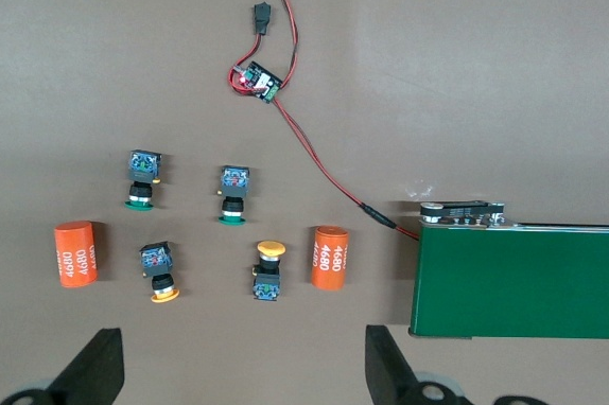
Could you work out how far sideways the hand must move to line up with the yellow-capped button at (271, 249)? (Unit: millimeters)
Right by 7 mm.
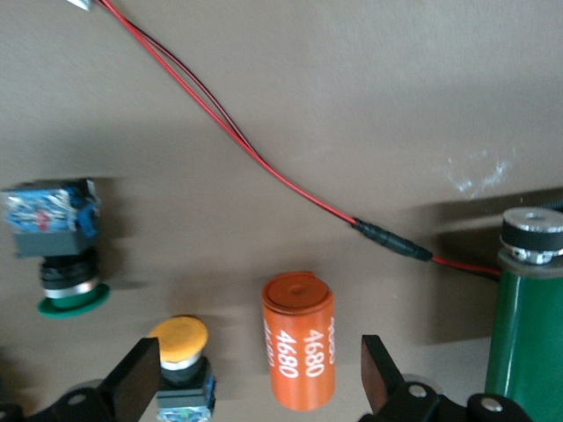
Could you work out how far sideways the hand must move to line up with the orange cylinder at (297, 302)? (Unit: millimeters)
Right by 18 mm.
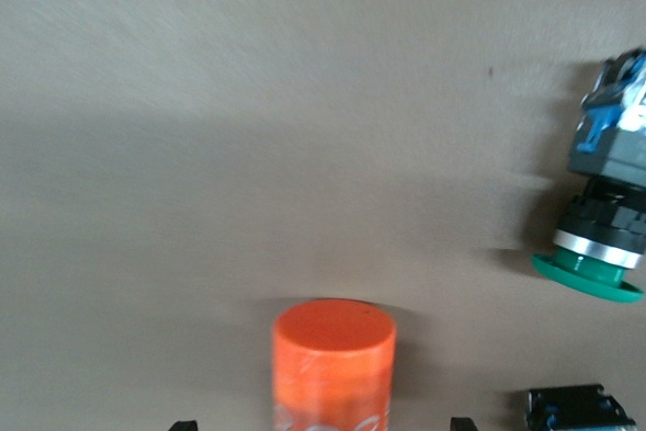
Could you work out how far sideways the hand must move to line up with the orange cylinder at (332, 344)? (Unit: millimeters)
Right by 3 mm.
